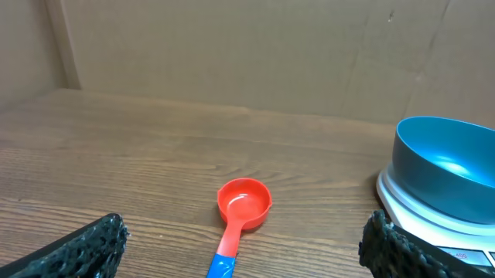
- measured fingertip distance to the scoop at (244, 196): 9.1 inches
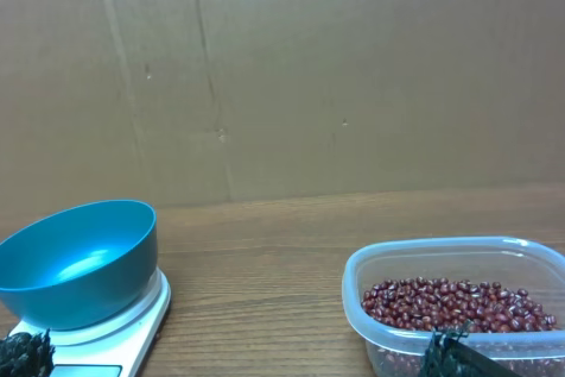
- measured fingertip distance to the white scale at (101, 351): 11.3 inches
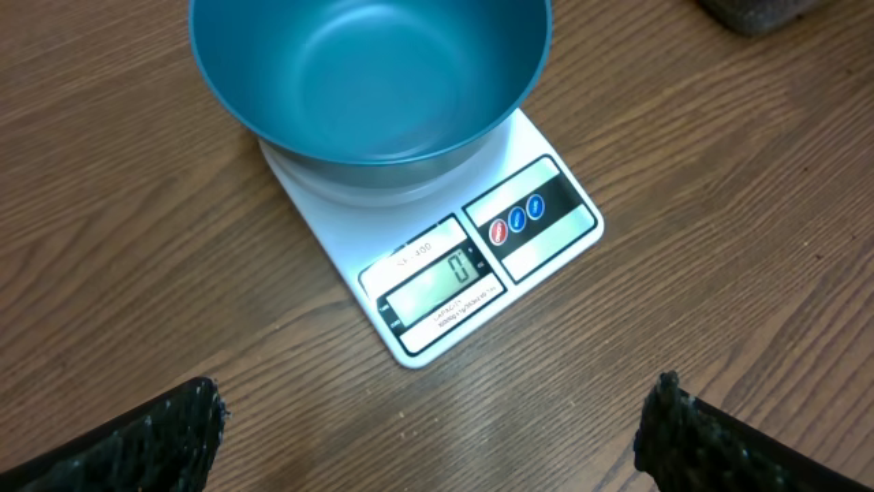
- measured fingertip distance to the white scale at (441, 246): 6.5 inches
